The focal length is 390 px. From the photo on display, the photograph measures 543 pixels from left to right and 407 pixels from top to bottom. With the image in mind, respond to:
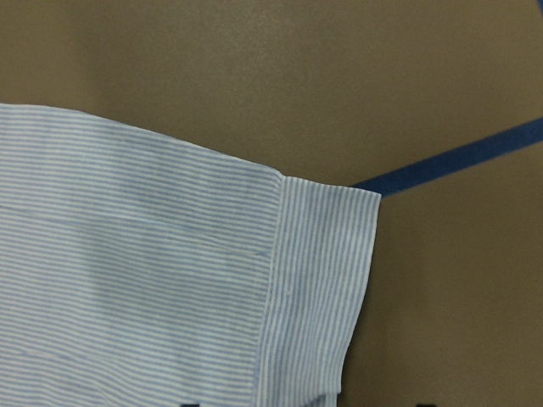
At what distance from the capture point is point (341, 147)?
0.179 m

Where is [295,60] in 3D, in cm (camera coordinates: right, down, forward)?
(1.1, -6.5, 18.1)

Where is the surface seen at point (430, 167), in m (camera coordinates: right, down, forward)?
(0.070, -0.016, 0.175)

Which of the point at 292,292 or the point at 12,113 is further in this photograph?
the point at 12,113

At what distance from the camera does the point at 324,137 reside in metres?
0.179

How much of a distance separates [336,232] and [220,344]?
0.070m

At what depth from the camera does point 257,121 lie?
0.182 meters

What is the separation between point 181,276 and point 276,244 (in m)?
0.045

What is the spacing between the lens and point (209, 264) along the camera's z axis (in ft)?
0.576

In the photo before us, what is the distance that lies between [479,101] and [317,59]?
0.075 m

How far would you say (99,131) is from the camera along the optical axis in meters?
0.184

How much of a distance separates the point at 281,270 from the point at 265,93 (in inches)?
3.18

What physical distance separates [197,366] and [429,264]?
4.40 inches

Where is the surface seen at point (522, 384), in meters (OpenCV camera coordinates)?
(0.110, 0.080, 0.172)

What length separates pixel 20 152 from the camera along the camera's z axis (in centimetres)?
18.8

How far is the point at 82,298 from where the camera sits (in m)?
0.180

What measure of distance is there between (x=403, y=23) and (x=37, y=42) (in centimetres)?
17.4

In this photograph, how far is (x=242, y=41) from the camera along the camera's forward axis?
18.3cm

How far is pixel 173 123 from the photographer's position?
0.606ft
